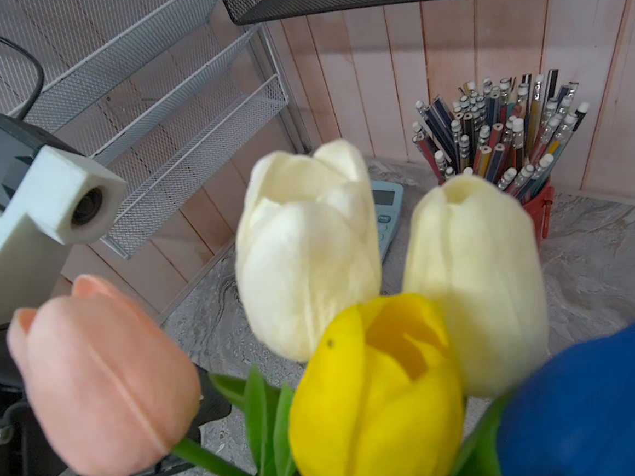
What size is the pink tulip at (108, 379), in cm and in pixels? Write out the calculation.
Actual size ≈ 4.3 cm
Edges: (63, 296), (154, 463)
Size in pixels = √((154 − 63)² + (463 − 296)²) = 190 px
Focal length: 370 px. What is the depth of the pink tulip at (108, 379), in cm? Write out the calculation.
Distance from the camera = focal length × actual size / size in pixels = 370 × 4.3 / 190 = 8.4 cm
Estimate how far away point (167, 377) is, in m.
0.093
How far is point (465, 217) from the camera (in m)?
0.082
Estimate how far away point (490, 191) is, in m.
0.086
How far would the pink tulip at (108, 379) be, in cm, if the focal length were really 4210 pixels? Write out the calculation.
Distance from the camera = focal length × actual size / size in pixels = 4210 × 4.3 / 190 = 95.3 cm
